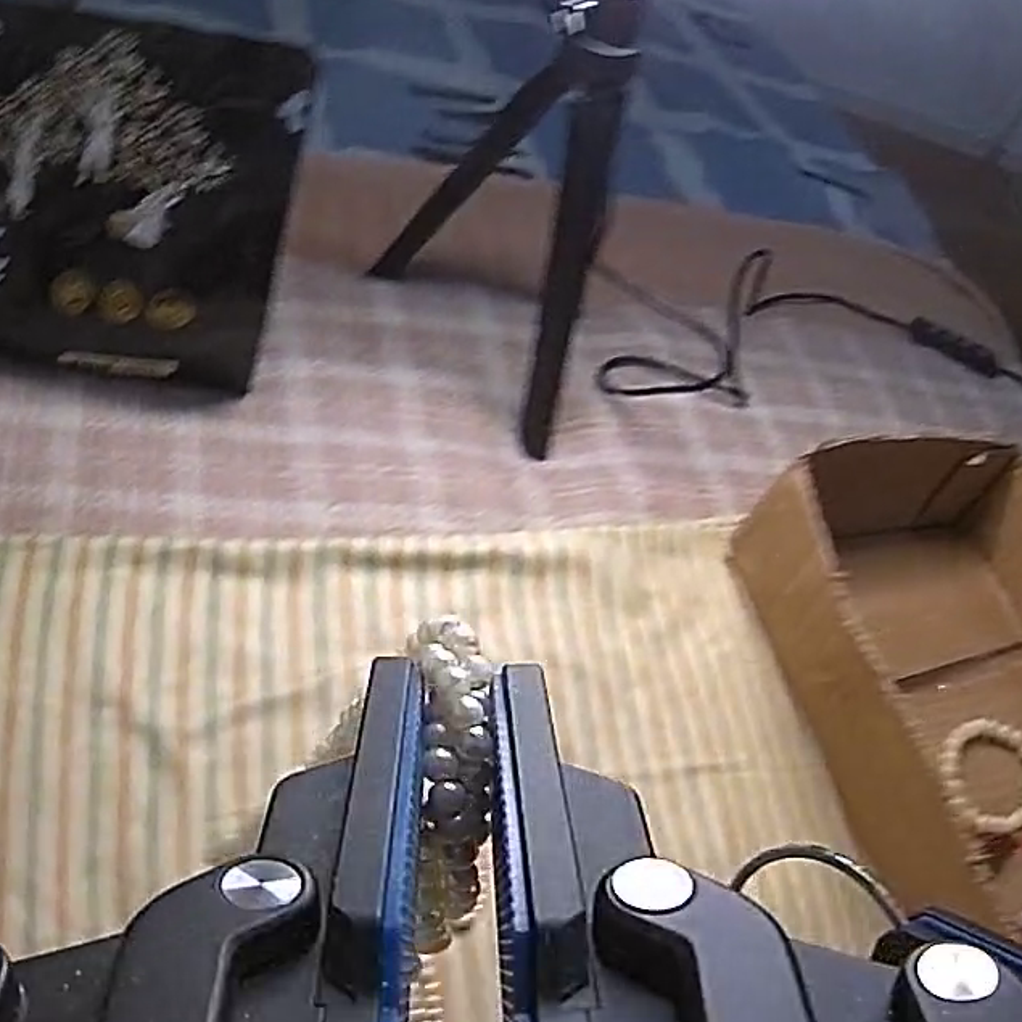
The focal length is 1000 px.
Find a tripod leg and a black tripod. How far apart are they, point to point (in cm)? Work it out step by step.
Tripod leg: pixel (601, 110), depth ≈ 37.8 cm
Black tripod: pixel (601, 23), depth ≈ 35.8 cm
Gap across the image ≈ 3.0 cm
Depth gap = 37.8 − 35.8 = 2.0 cm
Distance = √(gap across the image² + depth gap²) = √(3.0² + 2.0²) = 3.6 cm
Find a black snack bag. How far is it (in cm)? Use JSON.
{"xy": [37, 182], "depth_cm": 33.8}
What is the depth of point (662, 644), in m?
0.377
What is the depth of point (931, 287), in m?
0.683
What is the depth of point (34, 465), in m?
0.352
